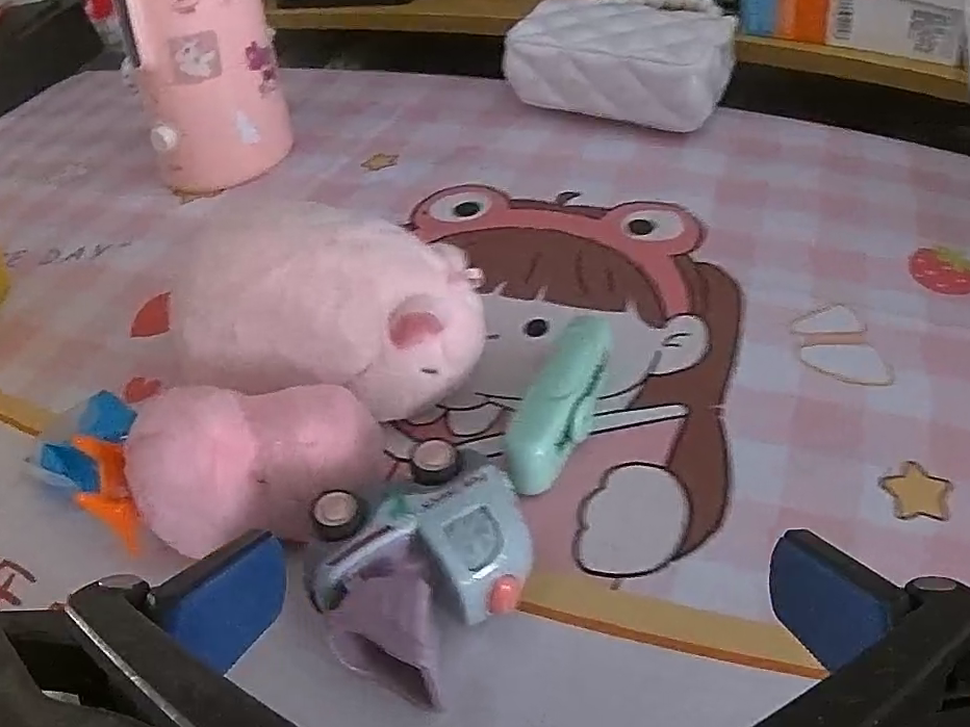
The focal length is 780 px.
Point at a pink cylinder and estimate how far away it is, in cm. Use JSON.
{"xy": [207, 77], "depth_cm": 37.8}
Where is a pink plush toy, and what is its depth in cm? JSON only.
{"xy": [300, 293], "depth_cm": 23.1}
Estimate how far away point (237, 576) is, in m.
0.11
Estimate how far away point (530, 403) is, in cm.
24.3
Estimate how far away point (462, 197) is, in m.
0.39
